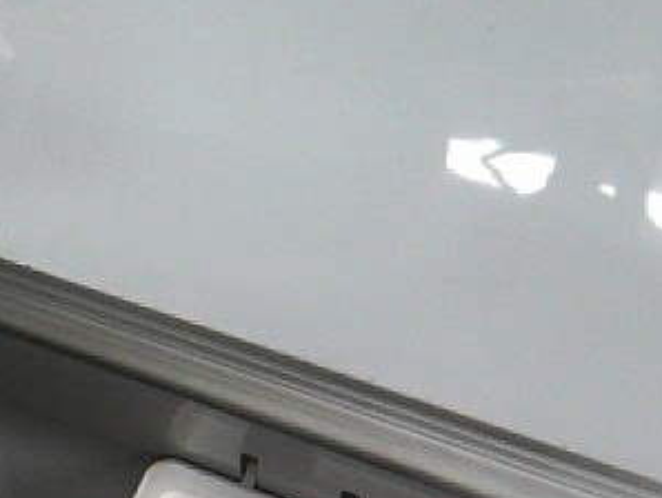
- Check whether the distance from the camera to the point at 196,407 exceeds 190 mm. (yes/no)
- yes
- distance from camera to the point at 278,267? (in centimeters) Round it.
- Somewhere near 28 cm.
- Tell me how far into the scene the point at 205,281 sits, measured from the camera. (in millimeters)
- The camera is 286 mm from the point at 205,281.
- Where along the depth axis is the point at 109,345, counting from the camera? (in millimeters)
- It's about 290 mm away.
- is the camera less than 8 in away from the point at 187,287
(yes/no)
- no
